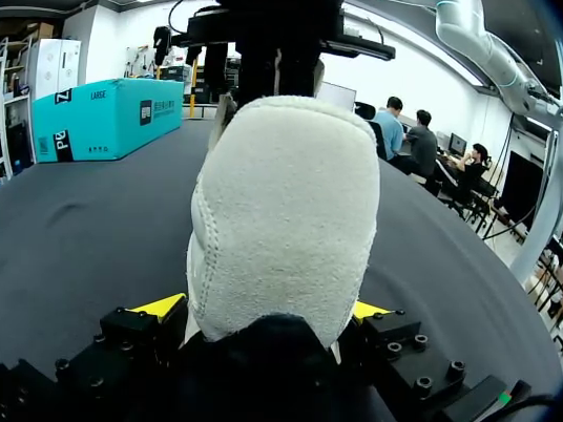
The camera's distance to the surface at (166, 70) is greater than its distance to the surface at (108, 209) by 6.2ft.
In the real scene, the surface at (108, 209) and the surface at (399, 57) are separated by 13.4ft, point to point.
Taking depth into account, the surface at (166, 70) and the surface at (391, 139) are 8.9ft apart.
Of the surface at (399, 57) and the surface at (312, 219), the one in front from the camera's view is the surface at (312, 219).
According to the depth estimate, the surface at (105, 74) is 6.9ft from the camera.
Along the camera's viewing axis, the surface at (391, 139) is 6.7ft out.
